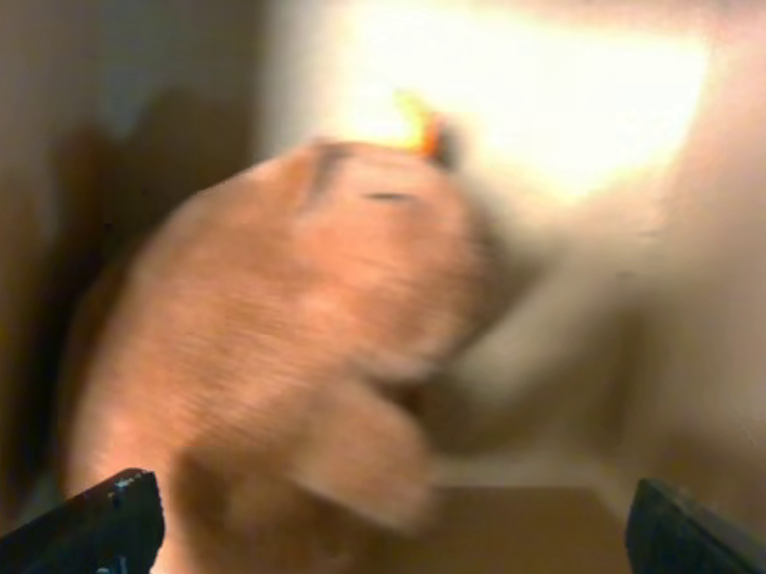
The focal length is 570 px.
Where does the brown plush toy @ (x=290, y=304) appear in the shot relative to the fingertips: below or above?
above
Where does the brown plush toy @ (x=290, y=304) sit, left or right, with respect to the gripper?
left
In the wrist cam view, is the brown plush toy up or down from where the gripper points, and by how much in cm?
2.5 up
